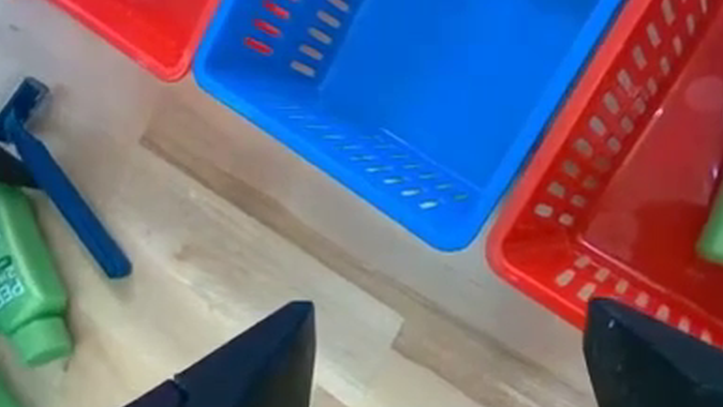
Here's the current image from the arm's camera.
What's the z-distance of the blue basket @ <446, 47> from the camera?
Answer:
227 mm
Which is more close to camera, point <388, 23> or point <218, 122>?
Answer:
point <388, 23>
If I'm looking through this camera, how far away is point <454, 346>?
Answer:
222 mm
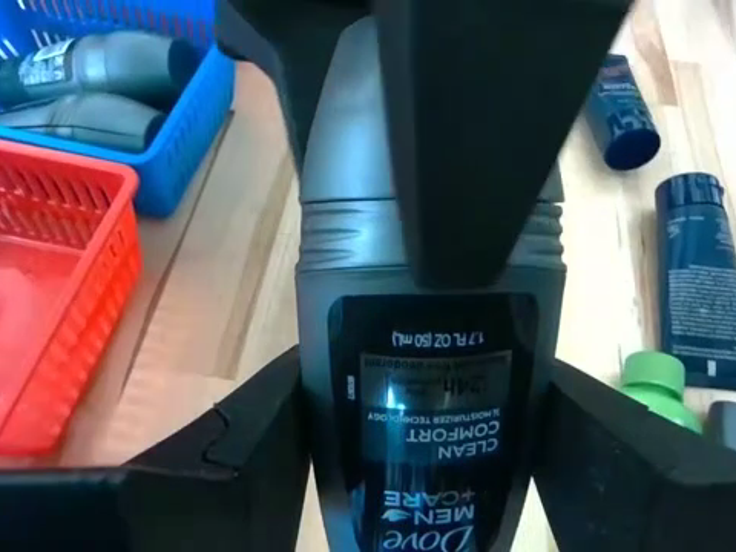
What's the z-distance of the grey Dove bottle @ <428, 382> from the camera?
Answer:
73 mm
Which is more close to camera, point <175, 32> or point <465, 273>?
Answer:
point <465, 273>
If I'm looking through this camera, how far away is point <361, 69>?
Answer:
76 mm
